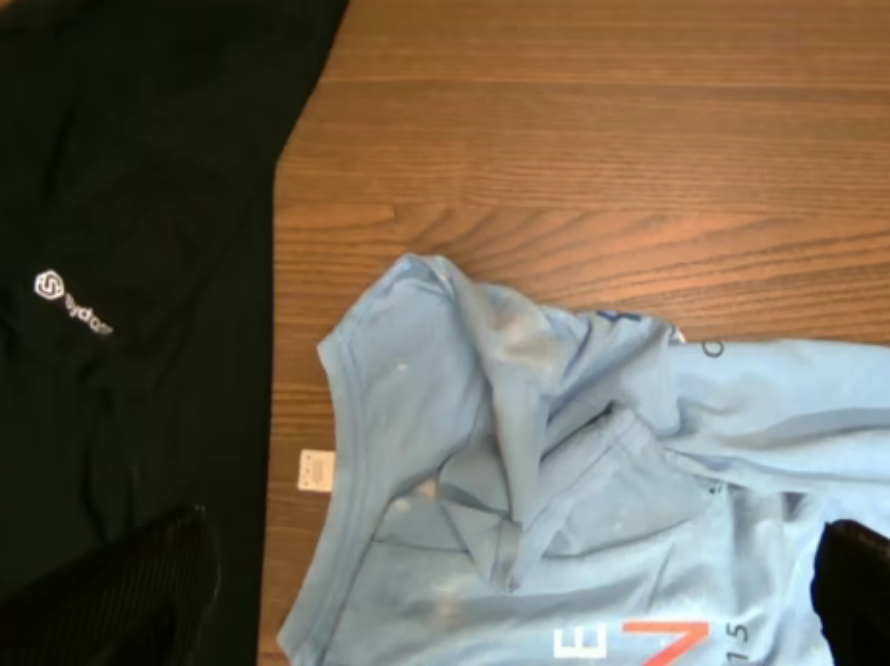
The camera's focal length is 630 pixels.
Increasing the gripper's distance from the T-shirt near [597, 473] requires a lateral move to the left.
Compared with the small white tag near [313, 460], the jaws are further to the right in the image.
